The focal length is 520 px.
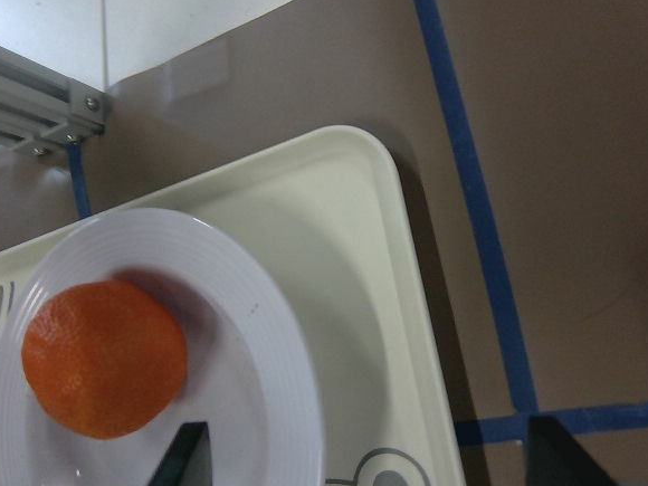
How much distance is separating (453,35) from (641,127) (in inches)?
3.64

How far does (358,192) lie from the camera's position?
0.831ft

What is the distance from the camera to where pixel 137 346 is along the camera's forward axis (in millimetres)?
241

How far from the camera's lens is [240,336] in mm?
269

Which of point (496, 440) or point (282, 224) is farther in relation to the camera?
point (282, 224)

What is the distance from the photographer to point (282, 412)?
235mm

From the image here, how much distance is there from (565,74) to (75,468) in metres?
0.346

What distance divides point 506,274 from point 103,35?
321mm

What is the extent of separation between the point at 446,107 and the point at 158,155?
6.93 inches

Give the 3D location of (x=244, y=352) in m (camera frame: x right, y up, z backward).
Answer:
(-0.041, -0.056, -0.266)

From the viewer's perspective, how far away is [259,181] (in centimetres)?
27.9

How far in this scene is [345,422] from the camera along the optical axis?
0.244 metres

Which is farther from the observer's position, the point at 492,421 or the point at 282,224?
the point at 282,224

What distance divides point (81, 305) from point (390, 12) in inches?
8.09

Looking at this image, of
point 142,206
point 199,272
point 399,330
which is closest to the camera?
point 399,330

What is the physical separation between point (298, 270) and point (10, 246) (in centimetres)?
23.6

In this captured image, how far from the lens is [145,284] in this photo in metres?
0.277

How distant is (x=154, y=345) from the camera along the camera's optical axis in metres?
0.248

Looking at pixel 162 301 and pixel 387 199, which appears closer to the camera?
pixel 387 199

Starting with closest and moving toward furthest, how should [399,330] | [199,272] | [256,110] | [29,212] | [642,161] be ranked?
[642,161]
[399,330]
[199,272]
[256,110]
[29,212]

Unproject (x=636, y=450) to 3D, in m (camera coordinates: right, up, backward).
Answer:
(0.118, -0.079, -0.193)

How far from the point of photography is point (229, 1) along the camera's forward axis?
1.016 ft

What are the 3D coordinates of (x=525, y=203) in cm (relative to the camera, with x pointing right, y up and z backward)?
(8.6, 1.7, -22.0)
